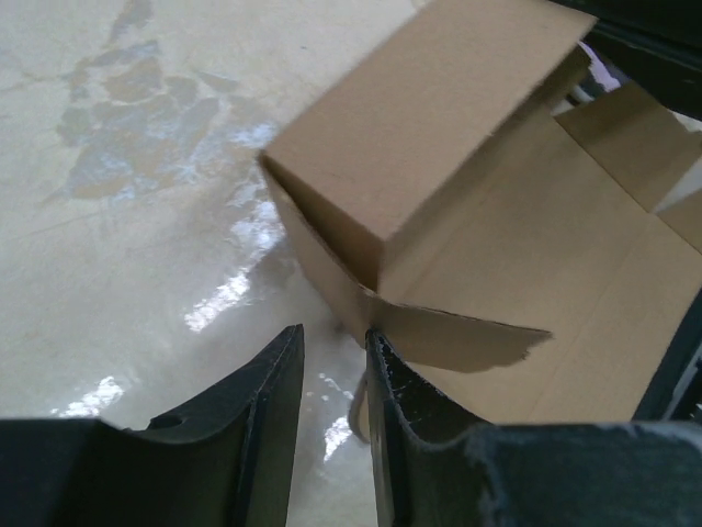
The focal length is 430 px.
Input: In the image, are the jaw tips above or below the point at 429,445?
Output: Above.
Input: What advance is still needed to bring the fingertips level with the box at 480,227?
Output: Approximately 94 mm.
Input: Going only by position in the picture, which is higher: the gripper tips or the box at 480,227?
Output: The box at 480,227.
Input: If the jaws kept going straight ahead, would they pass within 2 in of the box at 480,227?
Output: no
